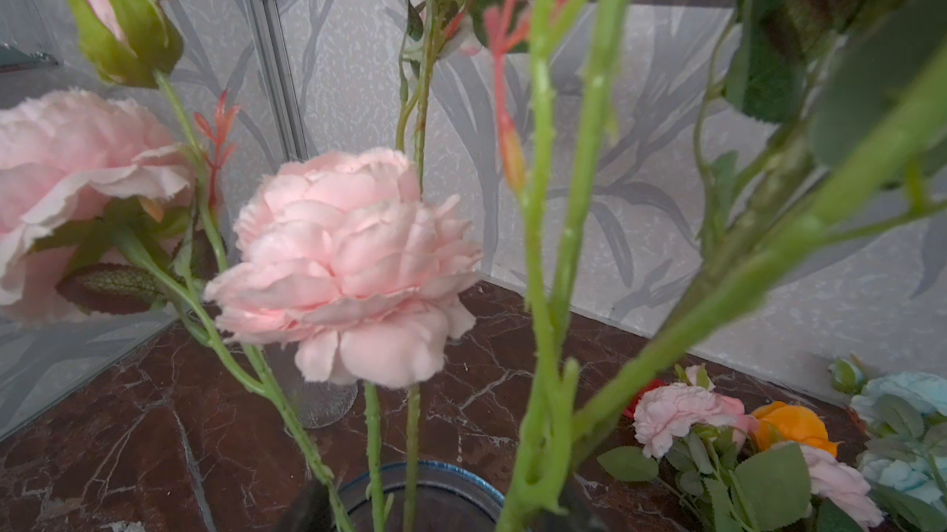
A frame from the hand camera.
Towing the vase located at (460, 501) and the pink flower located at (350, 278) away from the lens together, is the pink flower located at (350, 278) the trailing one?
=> Yes
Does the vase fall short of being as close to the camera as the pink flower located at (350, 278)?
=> Yes
